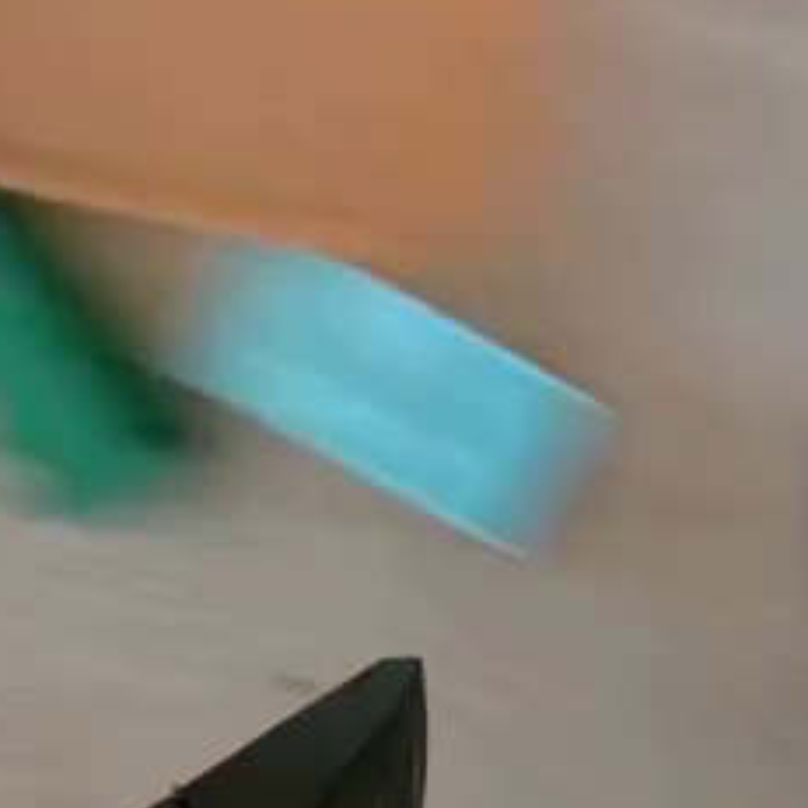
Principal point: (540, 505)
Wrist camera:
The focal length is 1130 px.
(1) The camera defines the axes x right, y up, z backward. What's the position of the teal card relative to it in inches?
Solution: (-1.0, 0.8, -8.0)
